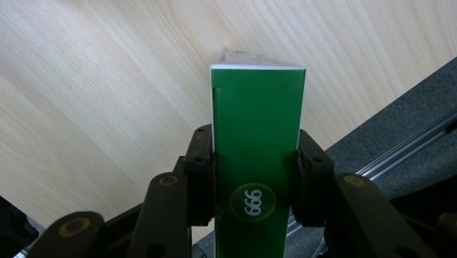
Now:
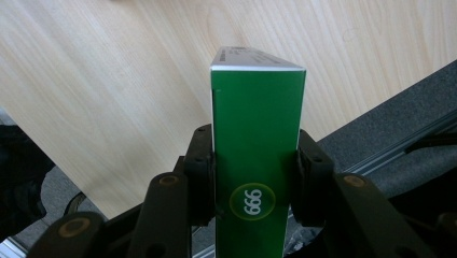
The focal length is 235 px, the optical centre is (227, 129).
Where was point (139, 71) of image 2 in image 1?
[93, 79]
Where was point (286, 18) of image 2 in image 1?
out of view
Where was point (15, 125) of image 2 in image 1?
out of view
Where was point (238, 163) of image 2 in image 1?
moved
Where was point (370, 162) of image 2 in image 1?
[400, 148]
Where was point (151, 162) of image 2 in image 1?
[128, 191]
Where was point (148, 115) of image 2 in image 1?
[114, 134]
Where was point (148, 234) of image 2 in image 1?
on the gripper
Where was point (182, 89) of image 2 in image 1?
[152, 96]
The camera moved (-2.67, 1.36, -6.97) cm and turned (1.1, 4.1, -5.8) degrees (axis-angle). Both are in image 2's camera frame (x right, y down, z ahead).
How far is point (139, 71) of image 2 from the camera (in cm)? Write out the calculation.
In image 1: (93, 79)
Lens distortion: small
With the camera's turn undone = (93, 79) rotated by (-1.1, -4.1, 5.8) degrees = (76, 67)
Disparity in x = 76 - 139 = -63 px
Pixels from centre = 76 - 227 = -151 px
Depth = (focal length * move right - pixels from centre * move ahead) / disparity = (235 * (-2.67) - (-151) * (-6.97)) / (-63) = (-627.45 - 1052.47) / (-63) = -1679.92 / (-63) = 26.7 cm
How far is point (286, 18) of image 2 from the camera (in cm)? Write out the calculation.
In image 1: out of view, so can't triangulate
Depth by eye: about 26.9 cm
